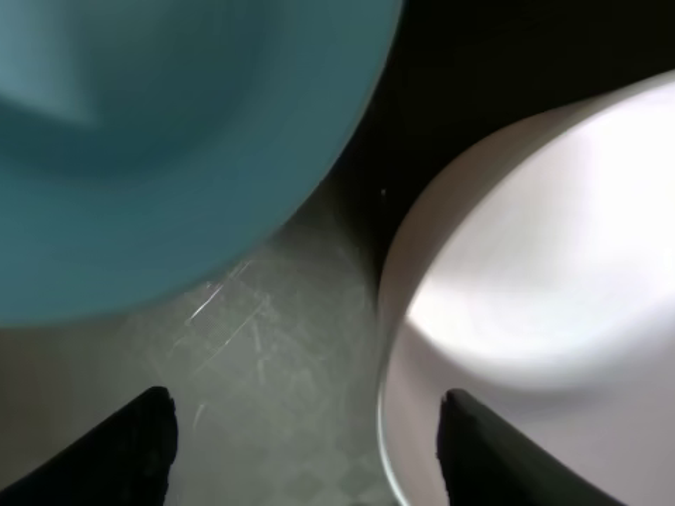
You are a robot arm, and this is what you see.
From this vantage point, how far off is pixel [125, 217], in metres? 0.090 metres.
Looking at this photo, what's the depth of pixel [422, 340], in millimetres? 135 millimetres.
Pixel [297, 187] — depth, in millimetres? 67 millimetres.
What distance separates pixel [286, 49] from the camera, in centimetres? 9.2 centimetres.
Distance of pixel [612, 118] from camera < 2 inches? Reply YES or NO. NO.
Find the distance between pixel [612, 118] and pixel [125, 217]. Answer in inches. 4.7 inches.
